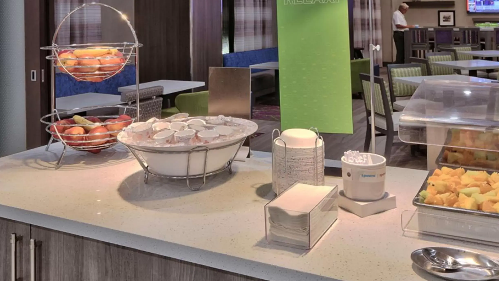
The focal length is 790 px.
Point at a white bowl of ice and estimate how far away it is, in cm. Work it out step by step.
Pixel: (193, 149)
Edge pixels: (142, 158), (255, 131)
Size in the image = √((255 − 142)² + (158 − 131)²) = 116 px
Physical size ≈ 36.8 cm
Distance from the camera = focal length × physical size / size in the image = 790 × 36.8 / 116 = 250.6 cm
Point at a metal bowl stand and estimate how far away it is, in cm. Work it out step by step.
Pixel: (188, 155)
Edge pixels: (139, 163), (232, 162)
Size in the image = √((232 − 139)² + (163 − 162)²) = 93 px
Physical size ≈ 29.7 cm
Distance from the camera = focal length × physical size / size in the image = 790 × 29.7 / 93 = 252.3 cm
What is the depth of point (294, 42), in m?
2.68
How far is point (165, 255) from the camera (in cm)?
214.6
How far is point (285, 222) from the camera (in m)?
2.08
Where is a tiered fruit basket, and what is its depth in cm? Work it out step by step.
Pixel: (89, 72)
Edge pixels: (59, 166), (103, 3)
Size in the image = √((103 − 59)² + (166 − 3)²) = 169 px
Physical size ≈ 60.2 cm
Distance from the camera = focal length × physical size / size in the image = 790 × 60.2 / 169 = 281.4 cm
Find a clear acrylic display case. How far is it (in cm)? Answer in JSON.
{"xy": [490, 149], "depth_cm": 224.0}
